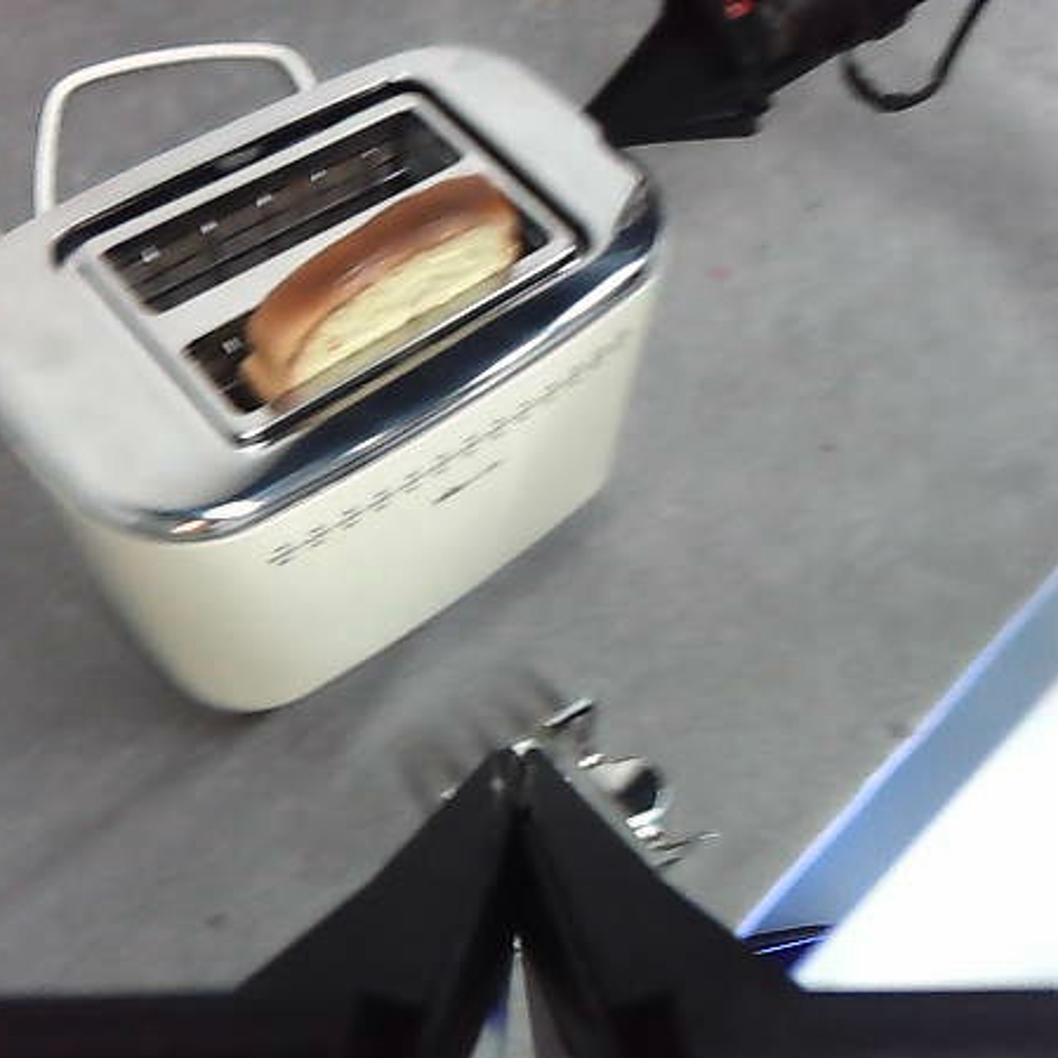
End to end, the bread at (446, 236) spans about 102 mm.
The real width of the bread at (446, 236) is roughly 37 mm.
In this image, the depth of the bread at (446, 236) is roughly 354 mm.
